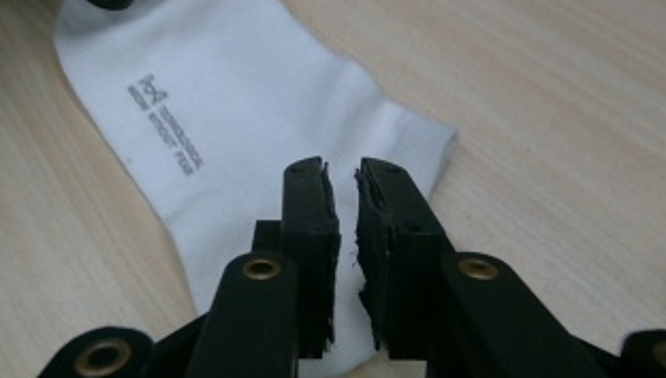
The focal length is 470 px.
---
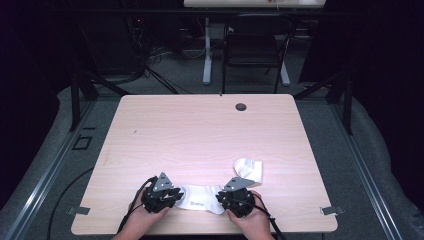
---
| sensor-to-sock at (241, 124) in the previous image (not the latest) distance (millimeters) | 155 |
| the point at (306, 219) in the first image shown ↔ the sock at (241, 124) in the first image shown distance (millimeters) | 88 |
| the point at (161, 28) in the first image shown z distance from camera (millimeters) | 172 |
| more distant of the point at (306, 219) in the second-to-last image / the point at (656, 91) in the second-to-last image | point at (656, 91) in the second-to-last image |
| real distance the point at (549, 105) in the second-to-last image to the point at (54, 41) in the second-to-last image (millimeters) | 182 |
